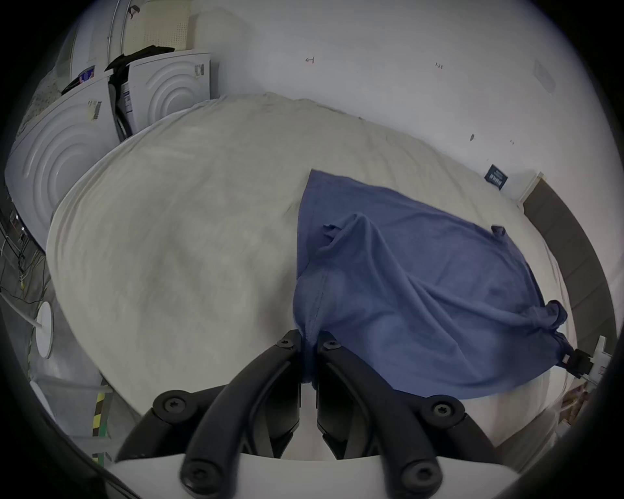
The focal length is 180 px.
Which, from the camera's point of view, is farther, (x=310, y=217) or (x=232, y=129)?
(x=232, y=129)

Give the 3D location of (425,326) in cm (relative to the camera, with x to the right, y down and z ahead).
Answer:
(12.2, 8.1, 16.4)

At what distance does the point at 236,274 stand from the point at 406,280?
173mm

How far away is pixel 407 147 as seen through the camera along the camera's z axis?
1.784 feet

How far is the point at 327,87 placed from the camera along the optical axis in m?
0.74

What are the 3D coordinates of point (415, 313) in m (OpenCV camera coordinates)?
(0.110, 0.067, 0.169)

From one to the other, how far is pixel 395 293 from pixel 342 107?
1049mm

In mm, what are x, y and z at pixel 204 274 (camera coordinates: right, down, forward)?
(-105, 24, 160)

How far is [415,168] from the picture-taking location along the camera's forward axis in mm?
407

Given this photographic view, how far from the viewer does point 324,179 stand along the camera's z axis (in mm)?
279

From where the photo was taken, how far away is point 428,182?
0.37 m

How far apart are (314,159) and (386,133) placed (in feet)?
1.73

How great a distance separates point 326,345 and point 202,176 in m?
0.29

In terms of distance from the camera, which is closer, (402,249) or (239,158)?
(402,249)

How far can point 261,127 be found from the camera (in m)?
0.39

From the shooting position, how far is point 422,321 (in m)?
0.17

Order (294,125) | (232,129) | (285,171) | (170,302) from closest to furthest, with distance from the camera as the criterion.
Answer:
(170,302) < (285,171) < (232,129) < (294,125)

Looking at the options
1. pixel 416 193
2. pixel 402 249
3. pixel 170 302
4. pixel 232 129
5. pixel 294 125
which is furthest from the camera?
pixel 294 125

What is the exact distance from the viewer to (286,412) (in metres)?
0.07

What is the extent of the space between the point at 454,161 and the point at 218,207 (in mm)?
1066

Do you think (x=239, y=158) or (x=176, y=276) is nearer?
(x=176, y=276)

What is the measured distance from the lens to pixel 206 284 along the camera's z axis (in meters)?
0.15

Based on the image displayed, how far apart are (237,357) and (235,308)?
43mm
